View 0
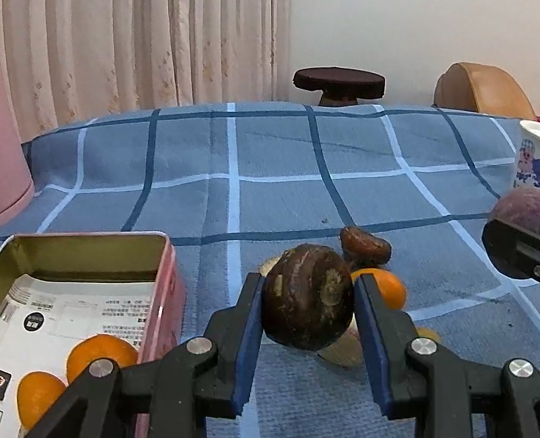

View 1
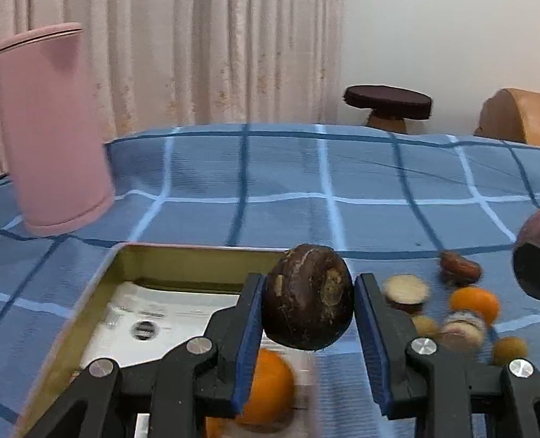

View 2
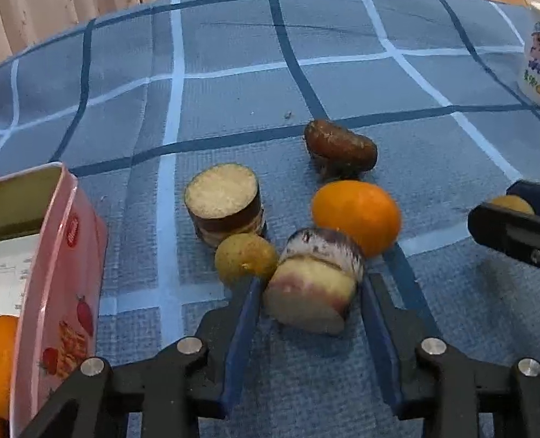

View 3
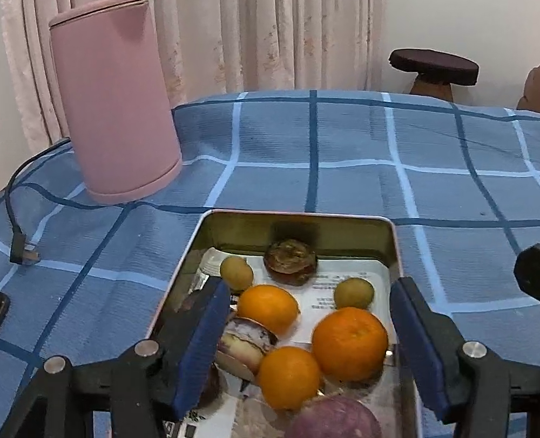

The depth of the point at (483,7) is 66.0 inches.
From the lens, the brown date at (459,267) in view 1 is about 9.6 inches away.
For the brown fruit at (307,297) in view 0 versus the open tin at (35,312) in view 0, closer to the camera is the brown fruit.
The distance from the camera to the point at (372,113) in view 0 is 16.8 inches.
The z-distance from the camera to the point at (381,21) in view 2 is 11.6 inches.
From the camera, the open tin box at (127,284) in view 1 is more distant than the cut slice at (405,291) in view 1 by 1.4 inches.
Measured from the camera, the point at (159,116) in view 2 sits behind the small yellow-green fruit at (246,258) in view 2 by 4.2 inches.
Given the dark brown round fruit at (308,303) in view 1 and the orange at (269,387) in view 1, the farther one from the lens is the orange.
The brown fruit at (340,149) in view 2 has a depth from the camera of 6.4 inches.
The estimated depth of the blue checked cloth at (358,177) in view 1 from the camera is 16.1 inches.
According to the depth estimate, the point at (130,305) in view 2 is 5.6 inches from the camera.
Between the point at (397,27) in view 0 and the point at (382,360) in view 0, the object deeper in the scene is the point at (397,27) in view 0.
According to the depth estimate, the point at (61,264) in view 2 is 4.7 inches from the camera.
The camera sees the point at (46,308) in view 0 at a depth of 8.1 inches.
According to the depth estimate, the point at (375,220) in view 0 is 11.9 inches from the camera.
